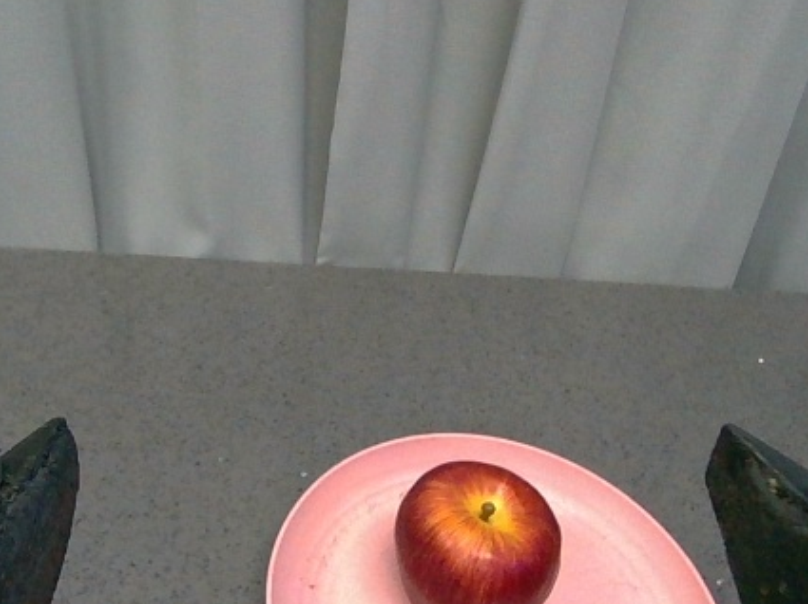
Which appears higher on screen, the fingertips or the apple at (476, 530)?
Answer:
The fingertips.
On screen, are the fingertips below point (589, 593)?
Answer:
No.
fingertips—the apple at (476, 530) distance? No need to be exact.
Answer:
About 11 inches.
